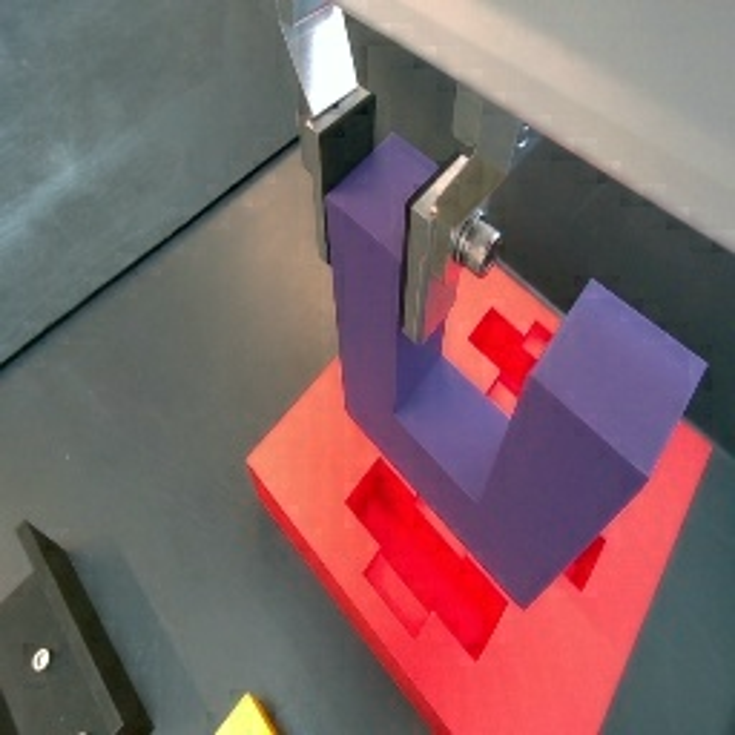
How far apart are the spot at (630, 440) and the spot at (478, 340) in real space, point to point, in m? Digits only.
0.279

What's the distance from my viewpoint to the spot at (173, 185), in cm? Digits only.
44.5

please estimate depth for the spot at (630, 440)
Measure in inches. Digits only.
3.9

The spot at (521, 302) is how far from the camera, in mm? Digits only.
360

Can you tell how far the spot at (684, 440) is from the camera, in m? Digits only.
0.312

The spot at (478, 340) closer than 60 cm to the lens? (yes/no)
yes

